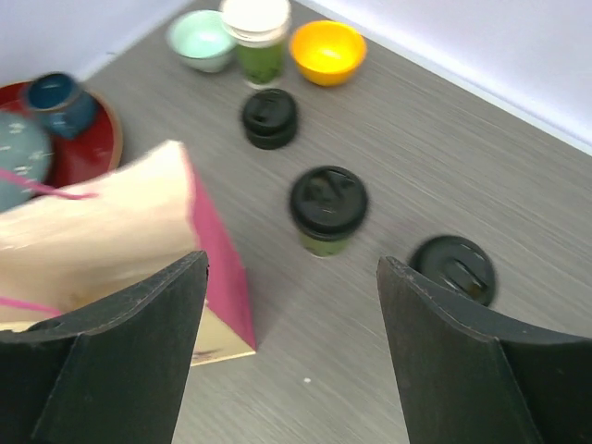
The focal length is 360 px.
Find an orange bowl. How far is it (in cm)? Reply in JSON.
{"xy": [327, 50], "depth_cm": 58.7}
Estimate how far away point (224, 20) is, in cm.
49.1
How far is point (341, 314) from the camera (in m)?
0.45
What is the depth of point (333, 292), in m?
0.46
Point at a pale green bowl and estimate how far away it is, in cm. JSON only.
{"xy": [198, 37], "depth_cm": 59.4}
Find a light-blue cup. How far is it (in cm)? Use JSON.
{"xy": [56, 99], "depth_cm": 54.0}
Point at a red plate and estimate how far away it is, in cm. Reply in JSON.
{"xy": [85, 157], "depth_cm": 54.2}
